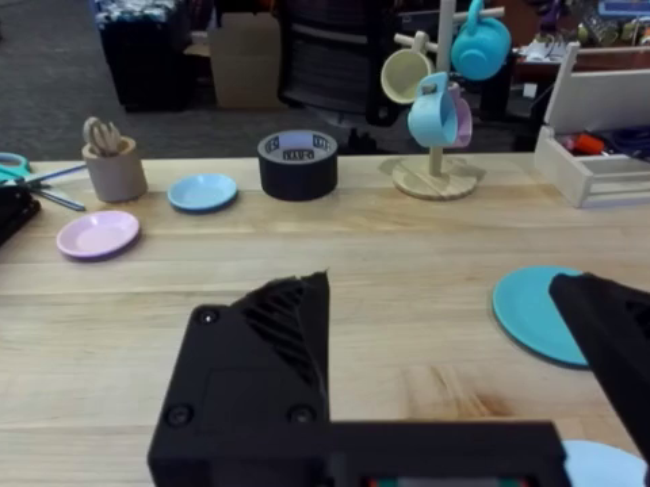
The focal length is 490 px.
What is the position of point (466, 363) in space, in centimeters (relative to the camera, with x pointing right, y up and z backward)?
(10.8, -9.1, -37.3)

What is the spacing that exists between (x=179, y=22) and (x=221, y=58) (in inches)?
14.13

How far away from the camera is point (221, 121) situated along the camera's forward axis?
264.8cm

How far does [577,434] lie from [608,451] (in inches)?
0.84

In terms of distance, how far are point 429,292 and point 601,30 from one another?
1.381 m

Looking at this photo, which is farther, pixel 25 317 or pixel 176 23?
pixel 176 23

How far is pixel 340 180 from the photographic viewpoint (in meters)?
0.610

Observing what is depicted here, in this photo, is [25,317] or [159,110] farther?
[159,110]

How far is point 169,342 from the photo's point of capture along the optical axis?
39.7 cm

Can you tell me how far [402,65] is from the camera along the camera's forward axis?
53.0 centimetres

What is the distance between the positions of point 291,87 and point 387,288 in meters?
1.324

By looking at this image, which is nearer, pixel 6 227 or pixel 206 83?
pixel 6 227

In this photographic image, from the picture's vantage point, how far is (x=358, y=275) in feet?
1.509

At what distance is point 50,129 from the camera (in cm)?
261.2

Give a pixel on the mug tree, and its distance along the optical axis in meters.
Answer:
(439,100), 0.498 meters

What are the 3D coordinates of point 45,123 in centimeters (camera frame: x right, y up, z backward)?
(-150.9, 64.7, -268.2)

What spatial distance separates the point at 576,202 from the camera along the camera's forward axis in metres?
0.545

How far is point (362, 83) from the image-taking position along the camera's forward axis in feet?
4.964
